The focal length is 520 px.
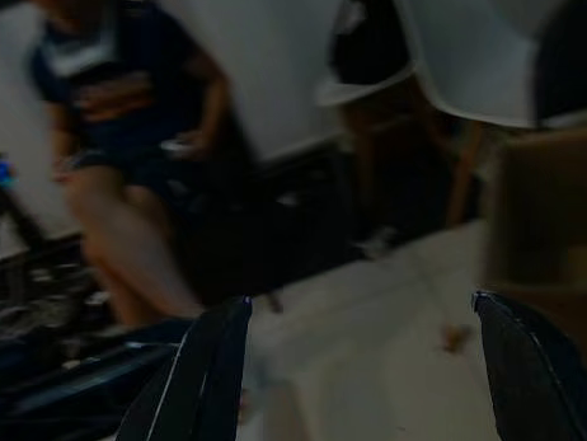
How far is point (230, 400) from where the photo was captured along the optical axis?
9.3 cm

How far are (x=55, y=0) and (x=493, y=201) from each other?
104.3cm

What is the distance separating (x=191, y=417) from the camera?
0.233 ft

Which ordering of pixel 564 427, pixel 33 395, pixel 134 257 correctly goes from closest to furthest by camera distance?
pixel 564 427 < pixel 33 395 < pixel 134 257

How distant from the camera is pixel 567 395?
0.071 m

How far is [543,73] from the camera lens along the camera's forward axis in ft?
2.254

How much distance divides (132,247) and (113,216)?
71 millimetres

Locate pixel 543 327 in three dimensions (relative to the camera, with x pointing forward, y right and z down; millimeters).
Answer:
(86, 43, 19)

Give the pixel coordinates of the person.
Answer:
[109, 104]

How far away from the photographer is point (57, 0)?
3.796ft

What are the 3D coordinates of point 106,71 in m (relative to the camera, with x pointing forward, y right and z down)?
(1.244, -0.439, -0.349)

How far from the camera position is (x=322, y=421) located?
3.354ft

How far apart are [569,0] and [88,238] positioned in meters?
0.915

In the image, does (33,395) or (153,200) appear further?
(153,200)

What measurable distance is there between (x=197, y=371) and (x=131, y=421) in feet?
0.038

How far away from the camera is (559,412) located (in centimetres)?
7.1

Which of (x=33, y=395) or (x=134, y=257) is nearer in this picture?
(x=33, y=395)

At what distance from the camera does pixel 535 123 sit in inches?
28.39
